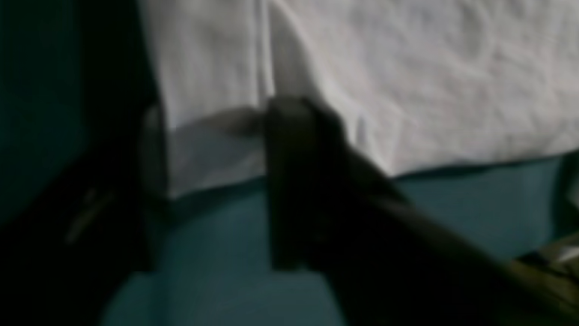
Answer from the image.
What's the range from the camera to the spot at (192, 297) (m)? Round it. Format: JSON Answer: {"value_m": 0.12}
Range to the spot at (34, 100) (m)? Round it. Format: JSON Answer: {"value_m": 0.09}
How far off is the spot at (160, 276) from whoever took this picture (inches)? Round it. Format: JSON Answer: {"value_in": 5}
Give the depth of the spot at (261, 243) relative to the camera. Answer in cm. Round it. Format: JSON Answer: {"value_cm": 14}
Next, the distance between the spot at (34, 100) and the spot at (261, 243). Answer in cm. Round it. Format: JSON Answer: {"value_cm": 8}
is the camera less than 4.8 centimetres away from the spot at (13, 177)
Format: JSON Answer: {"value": false}
